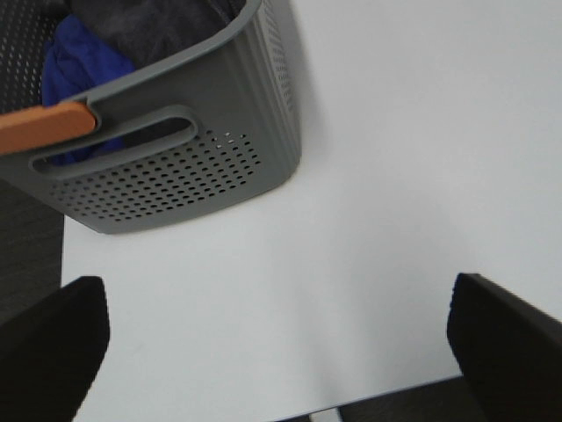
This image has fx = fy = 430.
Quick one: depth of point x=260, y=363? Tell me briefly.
The camera sees point x=260, y=363 at a depth of 35.2 cm.

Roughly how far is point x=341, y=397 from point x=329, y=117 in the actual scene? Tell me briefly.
A string stretched from point x=341, y=397 to point x=329, y=117 would measure 26.2 cm.

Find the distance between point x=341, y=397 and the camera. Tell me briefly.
Looking through the camera, point x=341, y=397 is about 32.6 cm away.

